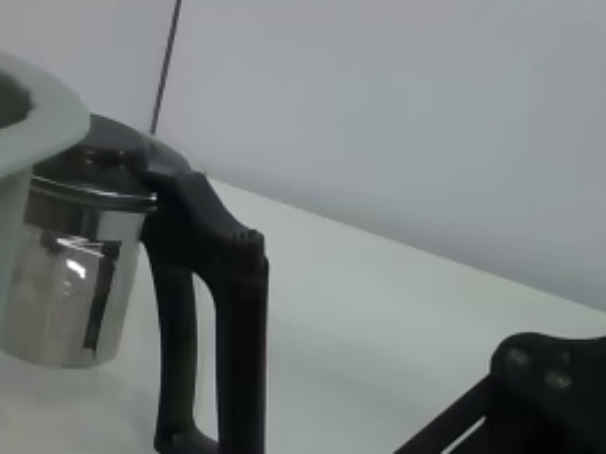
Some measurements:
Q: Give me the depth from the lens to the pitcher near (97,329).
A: 0.498 m
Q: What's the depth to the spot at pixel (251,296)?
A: 0.468 m
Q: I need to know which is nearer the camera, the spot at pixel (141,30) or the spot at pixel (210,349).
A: the spot at pixel (210,349)
